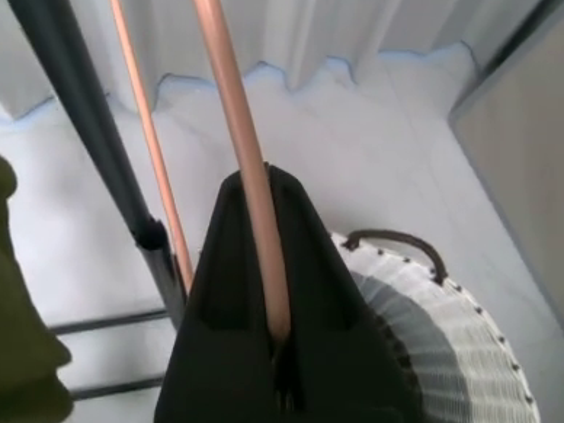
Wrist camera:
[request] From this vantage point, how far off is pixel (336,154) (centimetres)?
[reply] 125 centimetres.
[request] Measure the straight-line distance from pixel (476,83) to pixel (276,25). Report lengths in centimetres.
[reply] 63 centimetres.
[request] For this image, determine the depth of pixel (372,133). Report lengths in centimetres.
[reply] 130 centimetres.
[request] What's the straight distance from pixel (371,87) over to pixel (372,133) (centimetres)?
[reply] 14 centimetres.
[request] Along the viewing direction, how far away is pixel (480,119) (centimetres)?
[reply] 127 centimetres.
